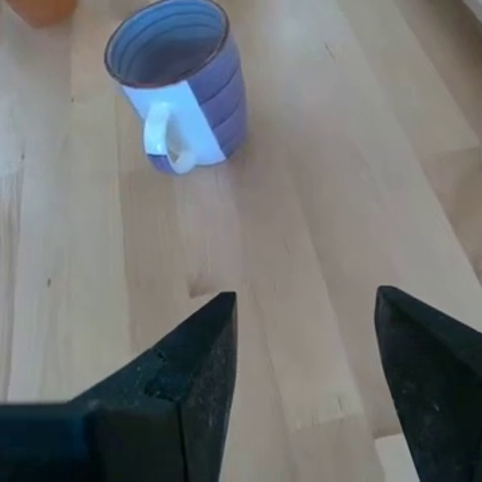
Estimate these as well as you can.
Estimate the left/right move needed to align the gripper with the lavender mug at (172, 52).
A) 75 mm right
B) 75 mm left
B) 75 mm left
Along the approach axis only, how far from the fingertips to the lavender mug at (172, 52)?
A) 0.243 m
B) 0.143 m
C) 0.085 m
A) 0.243 m
